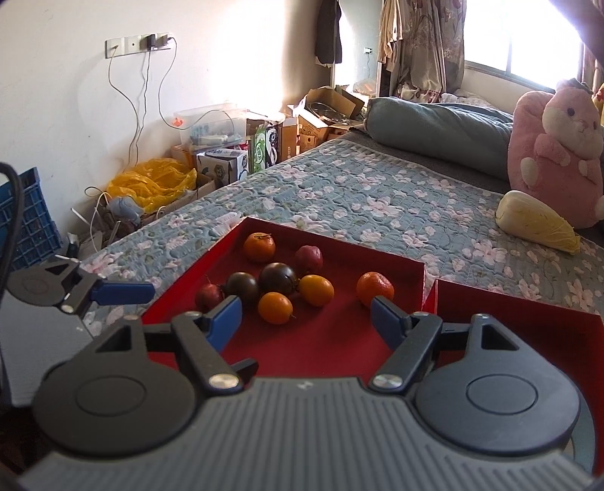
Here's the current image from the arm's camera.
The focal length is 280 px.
### Point to a floral quilt. It may not be in the frame, in which case answer NOT_FOUND.
x=377, y=196

### Do you have the cabbage in sight?
Yes.

### Where in the image can you see a red tray? It may not be in the frame, in which case answer NOT_FOUND.
x=320, y=348

### Point to the yellow bag. It may not be in the frame, in which case answer NOT_FOUND.
x=151, y=183

